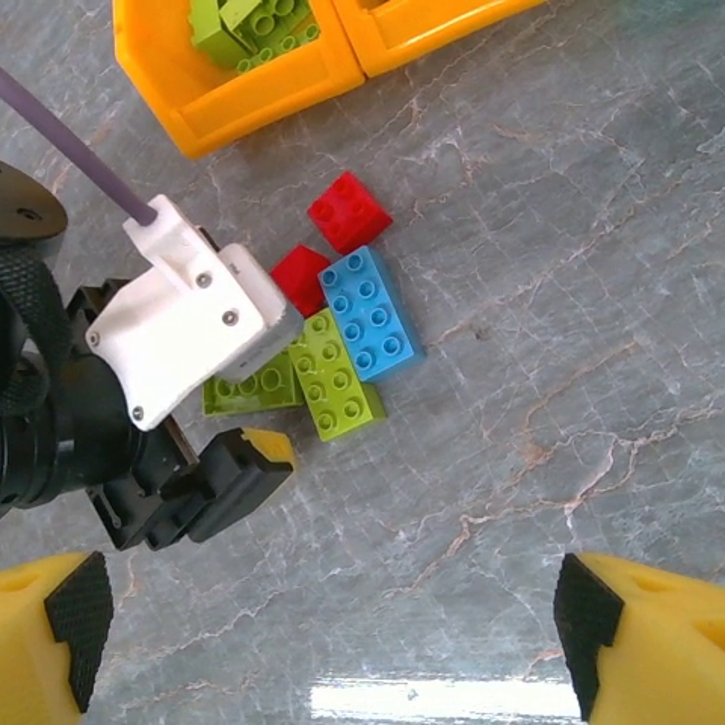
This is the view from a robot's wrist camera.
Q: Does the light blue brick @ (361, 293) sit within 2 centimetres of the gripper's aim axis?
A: no
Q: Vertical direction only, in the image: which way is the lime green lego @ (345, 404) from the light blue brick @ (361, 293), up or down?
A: down
